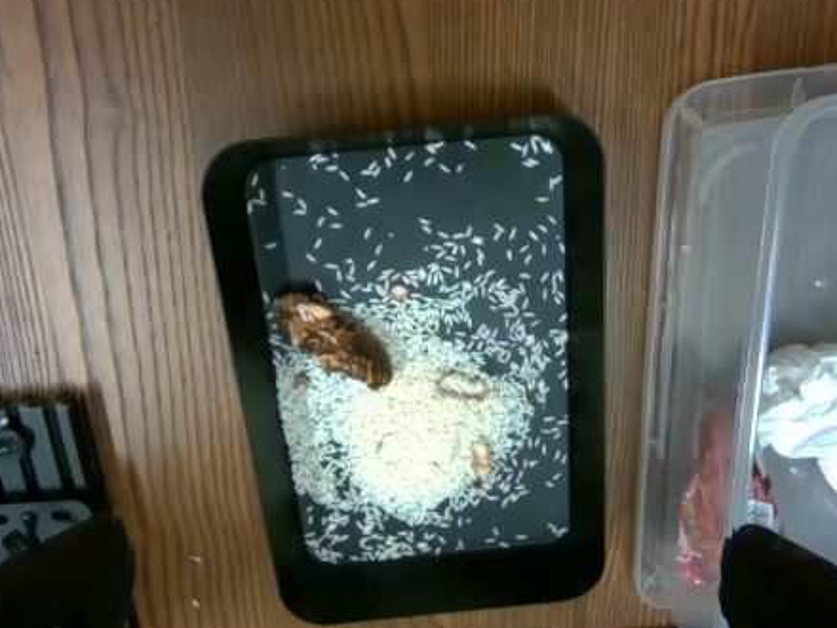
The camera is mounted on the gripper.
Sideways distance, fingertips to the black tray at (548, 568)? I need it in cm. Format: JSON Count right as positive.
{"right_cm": 7.5}
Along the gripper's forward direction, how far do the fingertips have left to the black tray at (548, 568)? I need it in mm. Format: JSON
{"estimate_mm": 217}
